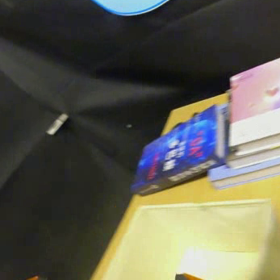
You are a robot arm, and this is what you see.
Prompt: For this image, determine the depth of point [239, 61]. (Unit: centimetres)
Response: Somewhere near 71.7 centimetres.

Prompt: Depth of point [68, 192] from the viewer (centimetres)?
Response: Its depth is about 96.2 centimetres.

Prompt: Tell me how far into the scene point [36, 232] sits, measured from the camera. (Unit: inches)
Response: Looks like 32.7 inches.

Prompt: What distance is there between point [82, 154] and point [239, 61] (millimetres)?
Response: Best guess: 713 millimetres.

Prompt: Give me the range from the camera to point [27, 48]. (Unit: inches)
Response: That's 36.0 inches.

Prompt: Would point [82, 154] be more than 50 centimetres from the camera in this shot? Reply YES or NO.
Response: YES.

